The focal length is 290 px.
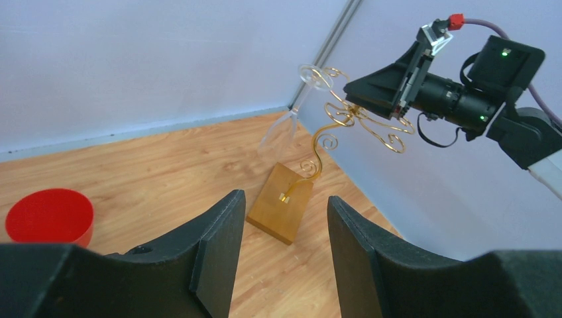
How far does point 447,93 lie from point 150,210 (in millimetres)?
562

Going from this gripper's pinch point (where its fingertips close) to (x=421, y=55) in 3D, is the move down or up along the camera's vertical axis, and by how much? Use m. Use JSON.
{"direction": "up", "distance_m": 0.171}

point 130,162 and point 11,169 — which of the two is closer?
point 11,169

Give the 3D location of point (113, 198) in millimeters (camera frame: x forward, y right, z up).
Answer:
(552, -335, -71)

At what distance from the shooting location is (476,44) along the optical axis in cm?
66.9

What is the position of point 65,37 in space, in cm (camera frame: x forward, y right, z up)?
(45.5, -35.6, 20.1)

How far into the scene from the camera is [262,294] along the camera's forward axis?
55.6 centimetres

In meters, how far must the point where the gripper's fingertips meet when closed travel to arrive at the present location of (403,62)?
0.361

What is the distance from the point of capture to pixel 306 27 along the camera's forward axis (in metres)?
0.811

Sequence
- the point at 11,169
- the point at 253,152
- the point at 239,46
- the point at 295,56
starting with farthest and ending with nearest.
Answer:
the point at 295,56 → the point at 253,152 → the point at 239,46 → the point at 11,169

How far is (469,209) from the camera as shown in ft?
2.529

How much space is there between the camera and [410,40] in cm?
76.4

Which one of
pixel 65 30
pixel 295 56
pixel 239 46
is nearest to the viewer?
pixel 65 30

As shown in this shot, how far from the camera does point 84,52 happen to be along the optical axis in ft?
1.609

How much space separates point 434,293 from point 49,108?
677 millimetres

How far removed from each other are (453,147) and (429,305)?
82.9 cm

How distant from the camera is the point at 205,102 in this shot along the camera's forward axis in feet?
2.579

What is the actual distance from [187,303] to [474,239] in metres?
0.918

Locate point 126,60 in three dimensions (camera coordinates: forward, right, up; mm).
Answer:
(550, -309, 197)

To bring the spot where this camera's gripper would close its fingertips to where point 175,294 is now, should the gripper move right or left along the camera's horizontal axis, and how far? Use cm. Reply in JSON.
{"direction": "left", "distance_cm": 2.2}

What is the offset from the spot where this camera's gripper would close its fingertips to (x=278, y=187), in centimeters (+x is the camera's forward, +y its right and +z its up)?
(58.5, -1.8, -4.8)

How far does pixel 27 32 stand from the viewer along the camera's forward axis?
0.420 meters

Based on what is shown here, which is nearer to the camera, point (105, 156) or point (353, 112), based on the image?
point (353, 112)

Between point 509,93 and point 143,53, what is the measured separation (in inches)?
24.34

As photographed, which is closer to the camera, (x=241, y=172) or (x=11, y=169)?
(x=11, y=169)

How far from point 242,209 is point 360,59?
844mm

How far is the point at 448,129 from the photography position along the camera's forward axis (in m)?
0.755
